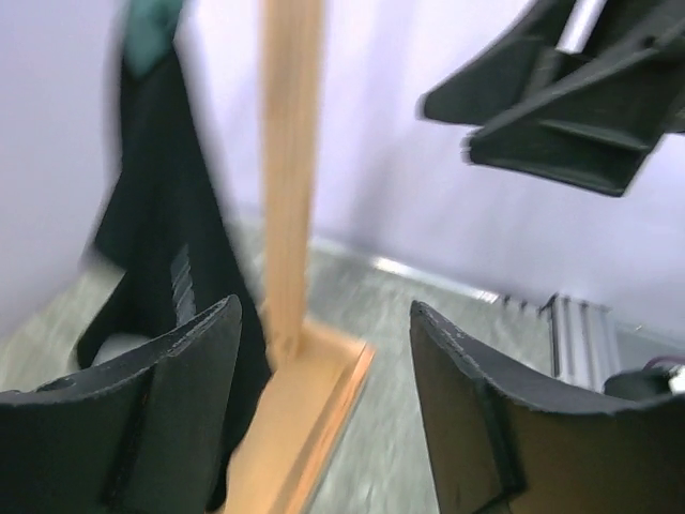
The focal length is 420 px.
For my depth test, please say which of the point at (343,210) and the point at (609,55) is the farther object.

the point at (343,210)

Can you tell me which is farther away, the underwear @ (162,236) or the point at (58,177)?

the point at (58,177)

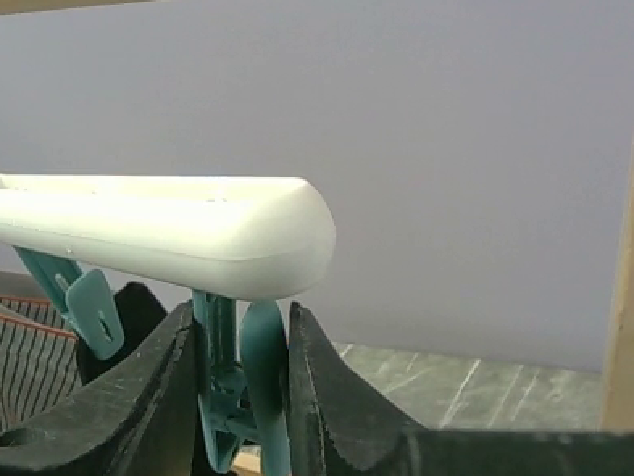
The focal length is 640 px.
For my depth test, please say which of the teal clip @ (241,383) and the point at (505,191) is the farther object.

the point at (505,191)

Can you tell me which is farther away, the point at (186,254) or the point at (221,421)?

the point at (221,421)

